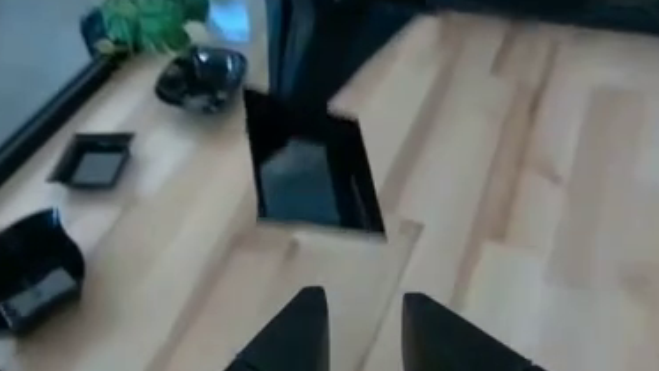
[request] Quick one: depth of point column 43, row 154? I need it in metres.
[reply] That's 0.519 m.
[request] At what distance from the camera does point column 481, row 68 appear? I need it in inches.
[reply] Depth: 21.1 in.
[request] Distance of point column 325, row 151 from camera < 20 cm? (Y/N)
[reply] N.
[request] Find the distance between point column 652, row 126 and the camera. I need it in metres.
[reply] The depth is 0.459 m.
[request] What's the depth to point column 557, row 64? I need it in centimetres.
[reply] Looks like 52.5 cm.
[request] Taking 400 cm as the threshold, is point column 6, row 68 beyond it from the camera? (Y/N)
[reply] N.
